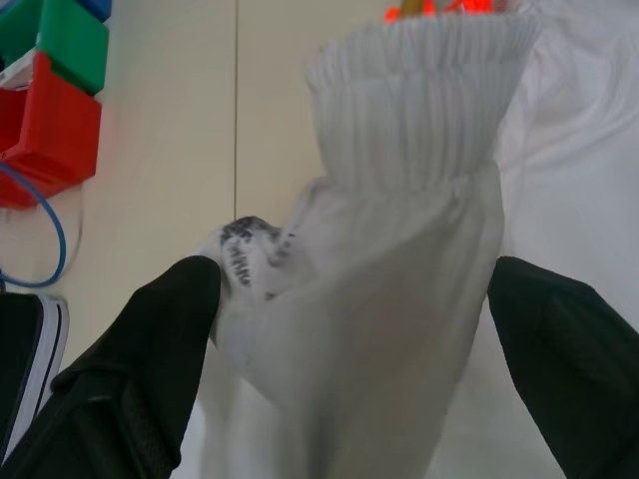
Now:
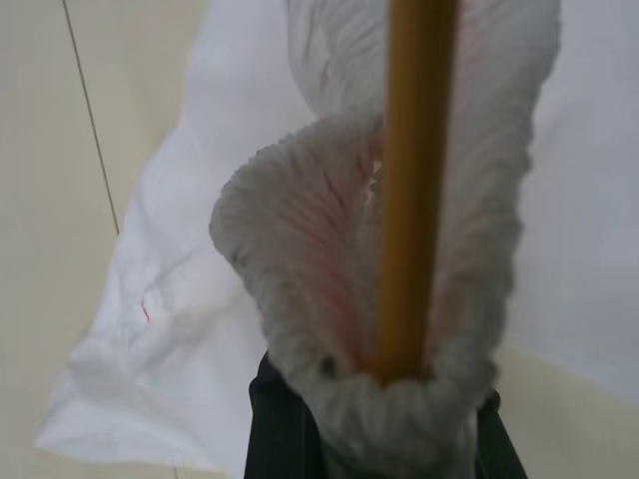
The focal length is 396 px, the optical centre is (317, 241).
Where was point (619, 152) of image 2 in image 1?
out of view
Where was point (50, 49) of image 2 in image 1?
[214, 171]
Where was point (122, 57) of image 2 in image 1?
[272, 187]
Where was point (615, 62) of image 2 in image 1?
out of view
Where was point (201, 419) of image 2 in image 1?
out of view
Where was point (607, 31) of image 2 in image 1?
out of view
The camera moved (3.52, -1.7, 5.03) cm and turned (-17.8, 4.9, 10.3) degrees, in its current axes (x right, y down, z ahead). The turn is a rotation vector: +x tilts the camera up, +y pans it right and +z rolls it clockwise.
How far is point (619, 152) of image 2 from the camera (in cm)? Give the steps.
In image 1: out of view, so can't triangulate
Depth by eye ≈ 11.6 cm
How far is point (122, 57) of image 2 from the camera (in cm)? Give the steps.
In image 1: (272, 187)
Lens distortion: small
Without the rotation = (272, 187) rotated by (17.8, -4.9, -10.3) degrees = (209, 64)
Disparity in x = 209 − 122 = 87 px
Pixels from centre = 209 − 317 = -108 px
Depth = (focal length × move right − pixels from centre × move ahead) ÷ disparity = (396 × 3.52 − (-108) × 5.03) ÷ 87 = (1393.92 − (-543.24)) ÷ 87 = 1937.16 ÷ 87 = 22.3 cm
